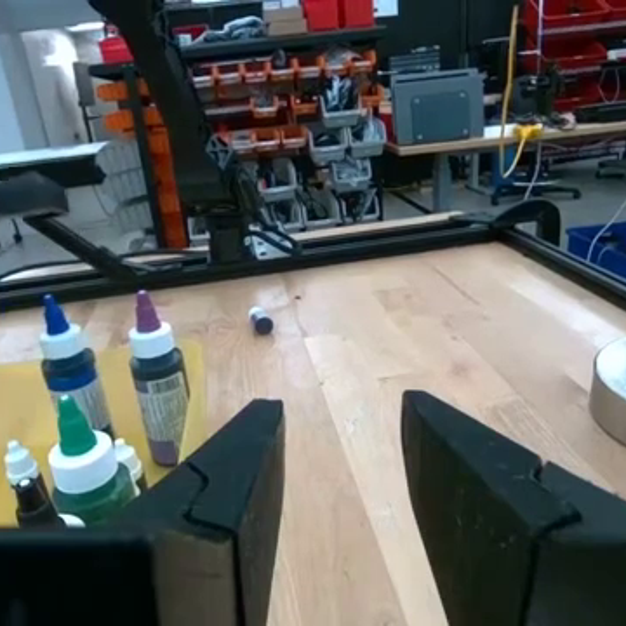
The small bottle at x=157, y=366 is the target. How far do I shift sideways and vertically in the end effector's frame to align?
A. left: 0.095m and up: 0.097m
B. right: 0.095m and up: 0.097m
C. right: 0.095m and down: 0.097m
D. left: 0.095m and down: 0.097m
D.
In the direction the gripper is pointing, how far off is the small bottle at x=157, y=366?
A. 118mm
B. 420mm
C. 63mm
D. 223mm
D.
